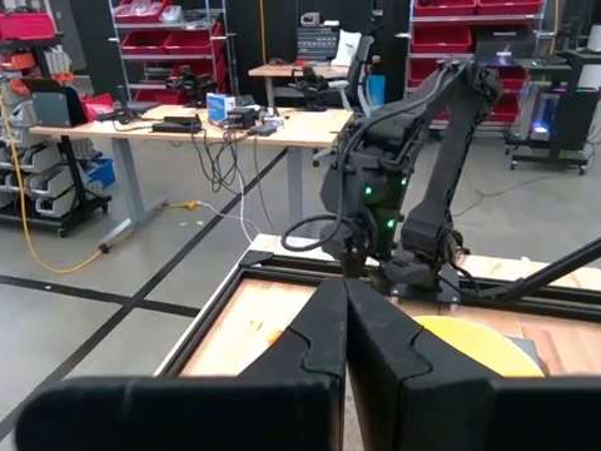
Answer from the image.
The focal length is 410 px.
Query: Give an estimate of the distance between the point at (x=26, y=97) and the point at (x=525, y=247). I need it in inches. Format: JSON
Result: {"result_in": 124.3}
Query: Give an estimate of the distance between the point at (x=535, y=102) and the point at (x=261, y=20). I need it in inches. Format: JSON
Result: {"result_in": 116.7}
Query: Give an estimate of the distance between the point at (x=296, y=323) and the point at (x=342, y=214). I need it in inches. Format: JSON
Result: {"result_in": 18.0}
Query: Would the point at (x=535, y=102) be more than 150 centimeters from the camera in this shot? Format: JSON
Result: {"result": true}
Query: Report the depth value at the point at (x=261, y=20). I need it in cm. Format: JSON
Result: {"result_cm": 453.2}
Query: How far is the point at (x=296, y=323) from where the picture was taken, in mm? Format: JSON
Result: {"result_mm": 78}
